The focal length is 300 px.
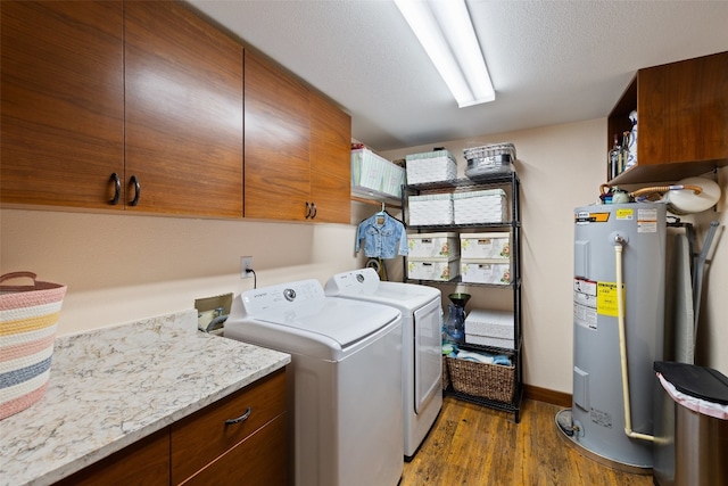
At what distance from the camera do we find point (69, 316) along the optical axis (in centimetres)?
110

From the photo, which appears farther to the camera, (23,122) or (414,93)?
(414,93)

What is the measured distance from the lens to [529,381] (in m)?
2.64

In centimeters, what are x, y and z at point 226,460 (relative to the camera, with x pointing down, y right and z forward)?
(67, -42, 94)

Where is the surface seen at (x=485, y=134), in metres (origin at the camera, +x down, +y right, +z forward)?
(-0.97, 1.08, 2.73)

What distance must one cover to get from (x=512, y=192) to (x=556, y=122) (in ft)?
2.31

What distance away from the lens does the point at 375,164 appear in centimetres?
239

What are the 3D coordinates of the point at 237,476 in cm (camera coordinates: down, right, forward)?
(75, -41, 97)

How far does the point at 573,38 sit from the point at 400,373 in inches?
73.1

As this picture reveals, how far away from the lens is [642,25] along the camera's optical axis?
1308mm

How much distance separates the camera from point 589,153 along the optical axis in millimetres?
2393

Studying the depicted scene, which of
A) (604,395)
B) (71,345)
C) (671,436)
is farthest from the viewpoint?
(604,395)

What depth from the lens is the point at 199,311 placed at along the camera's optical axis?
152 centimetres

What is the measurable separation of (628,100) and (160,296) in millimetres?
2932

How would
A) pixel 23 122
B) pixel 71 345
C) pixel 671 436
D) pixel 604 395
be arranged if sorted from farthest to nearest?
pixel 604 395 > pixel 671 436 > pixel 71 345 > pixel 23 122

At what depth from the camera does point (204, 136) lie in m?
1.18

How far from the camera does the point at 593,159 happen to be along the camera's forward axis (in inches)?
93.8

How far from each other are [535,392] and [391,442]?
5.50 ft

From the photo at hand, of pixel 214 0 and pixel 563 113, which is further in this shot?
pixel 563 113

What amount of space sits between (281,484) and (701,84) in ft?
8.87

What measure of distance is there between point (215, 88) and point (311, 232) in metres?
1.19

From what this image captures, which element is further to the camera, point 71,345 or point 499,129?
point 499,129

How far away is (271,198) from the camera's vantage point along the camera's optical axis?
149 centimetres
